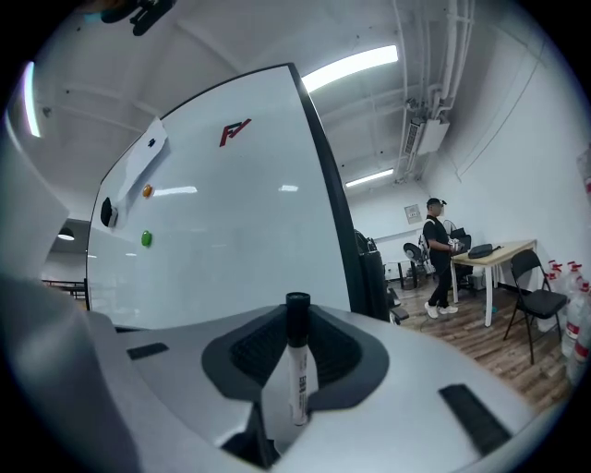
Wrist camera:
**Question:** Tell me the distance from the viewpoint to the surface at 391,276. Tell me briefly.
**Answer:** Estimated at 3.72 meters.

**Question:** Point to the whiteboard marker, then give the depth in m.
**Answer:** 298,356, 0.10 meters

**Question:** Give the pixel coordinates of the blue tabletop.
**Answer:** I don't see any blue tabletop in this image.

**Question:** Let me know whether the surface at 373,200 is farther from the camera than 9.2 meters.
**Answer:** nope

